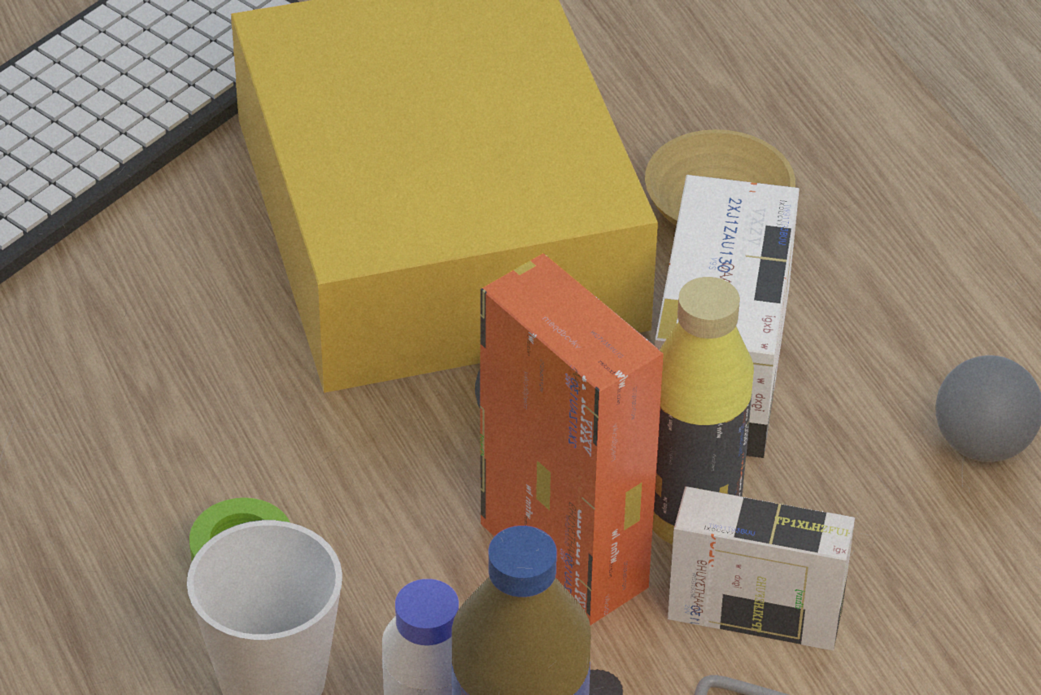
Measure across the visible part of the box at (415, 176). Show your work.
True span ≈ 21.1 cm
Edges: (265, 205), (619, 138)
Apparent span = √((619 − 265)² + (205 − 138)²) = 360 px
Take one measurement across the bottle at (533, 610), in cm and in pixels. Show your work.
True span ≈ 5.7 cm
Edges: (458, 610), (584, 610)
Apparent span = 584 − 458 = 126 px
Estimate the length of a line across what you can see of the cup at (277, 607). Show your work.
True span ≈ 6.8 cm
Edges: (193, 607), (337, 607)
Apparent span = 337 − 193 = 144 px
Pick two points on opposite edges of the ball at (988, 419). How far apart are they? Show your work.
True span ≈ 5.6 cm
Edges: (988, 355), (988, 461)
Apparent span = 461 − 355 = 106 px
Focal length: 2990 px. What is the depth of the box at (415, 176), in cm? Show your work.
Depth = focal length × true span ÷ apparent span = 2990 × 21.1 ÷ 360 = 175.2 cm
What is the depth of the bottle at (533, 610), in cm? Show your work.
Depth = focal length × true span ÷ apparent span = 2990 × 5.7 ÷ 126 = 135.3 cm
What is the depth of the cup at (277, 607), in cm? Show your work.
Depth = focal length × true span ÷ apparent span = 2990 × 6.8 ÷ 144 = 141.2 cm
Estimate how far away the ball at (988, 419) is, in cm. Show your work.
Depth = focal length × true span ÷ apparent span = 2990 × 5.6 ÷ 106 = 158.0 cm
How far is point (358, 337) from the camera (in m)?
1.606
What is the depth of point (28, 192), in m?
1.715
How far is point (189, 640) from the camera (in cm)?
150.9
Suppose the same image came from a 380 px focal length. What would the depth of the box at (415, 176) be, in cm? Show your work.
Depth = focal length × true span ÷ apparent span = 380 × 21.1 ÷ 360 = 22.3 cm
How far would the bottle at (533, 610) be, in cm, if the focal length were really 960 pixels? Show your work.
Depth = focal length × true span ÷ apparent span = 960 × 5.7 ÷ 126 = 43.4 cm
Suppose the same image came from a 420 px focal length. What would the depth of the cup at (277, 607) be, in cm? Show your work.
Depth = focal length × true span ÷ apparent span = 420 × 6.8 ÷ 144 = 19.8 cm
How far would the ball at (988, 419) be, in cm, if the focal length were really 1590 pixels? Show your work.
Depth = focal length × true span ÷ apparent span = 1590 × 5.6 ÷ 106 = 84.0 cm
